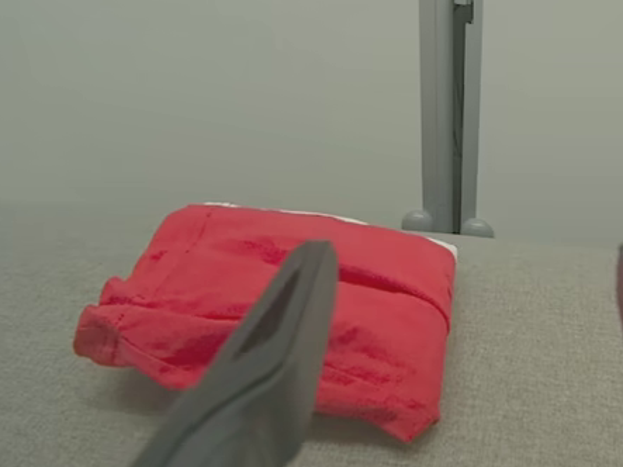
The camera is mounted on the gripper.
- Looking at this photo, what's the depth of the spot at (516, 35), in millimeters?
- Approximately 705 millimeters
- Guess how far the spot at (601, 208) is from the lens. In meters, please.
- Approximately 0.746 meters
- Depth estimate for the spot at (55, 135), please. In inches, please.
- Approximately 38.7 inches
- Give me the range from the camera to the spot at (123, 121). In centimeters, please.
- Approximately 93.8 centimeters
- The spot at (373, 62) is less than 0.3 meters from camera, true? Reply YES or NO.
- NO
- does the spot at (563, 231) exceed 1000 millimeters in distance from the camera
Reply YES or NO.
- NO
